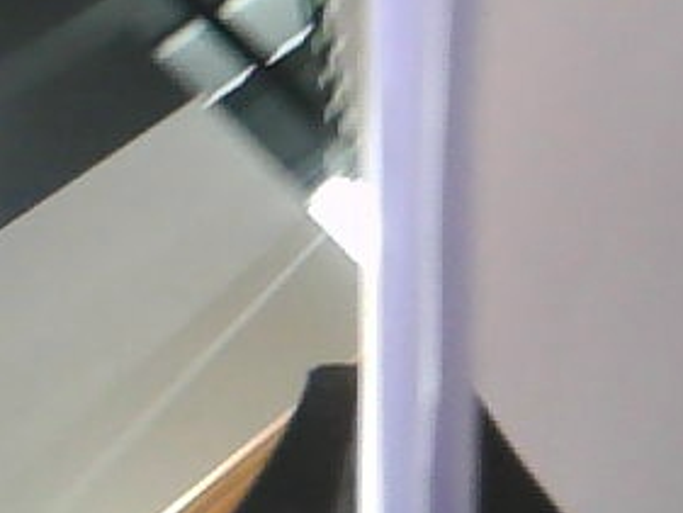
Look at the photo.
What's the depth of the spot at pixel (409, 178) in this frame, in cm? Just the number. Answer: 8.5
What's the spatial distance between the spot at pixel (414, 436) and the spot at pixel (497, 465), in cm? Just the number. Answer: 1.1
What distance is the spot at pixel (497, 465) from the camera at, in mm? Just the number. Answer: 97
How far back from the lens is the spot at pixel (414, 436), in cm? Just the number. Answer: 10.6
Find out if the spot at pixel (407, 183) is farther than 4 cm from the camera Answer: Yes
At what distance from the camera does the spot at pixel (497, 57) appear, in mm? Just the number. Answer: 413
